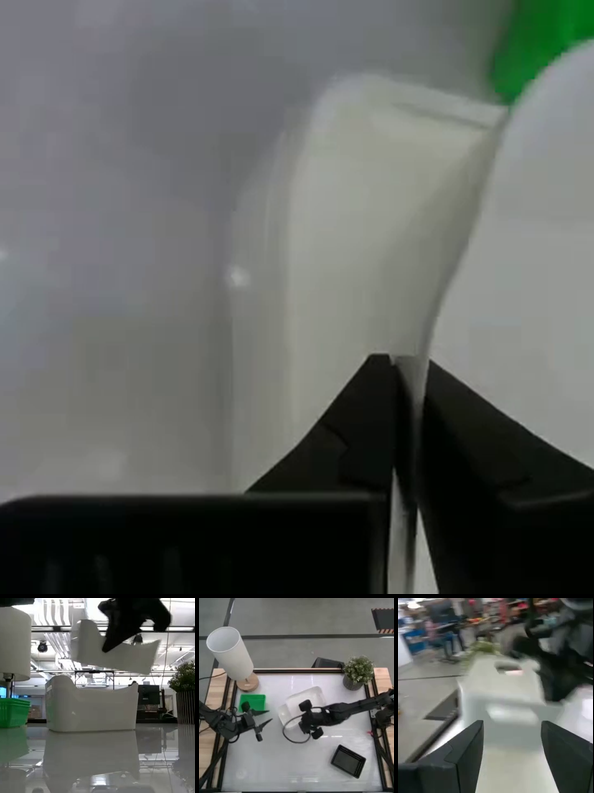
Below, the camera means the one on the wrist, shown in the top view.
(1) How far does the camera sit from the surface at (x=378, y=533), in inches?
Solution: 1.4 in, roughly.
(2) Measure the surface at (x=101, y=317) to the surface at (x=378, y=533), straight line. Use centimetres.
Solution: Approximately 22.3 cm.
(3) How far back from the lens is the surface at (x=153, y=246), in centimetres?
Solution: 25.1 cm, roughly.
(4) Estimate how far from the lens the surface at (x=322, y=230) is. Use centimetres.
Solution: It's about 28.7 cm away.
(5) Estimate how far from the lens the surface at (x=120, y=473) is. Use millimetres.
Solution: Estimated at 242 mm.
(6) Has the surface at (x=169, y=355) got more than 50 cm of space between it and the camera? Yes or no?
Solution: no
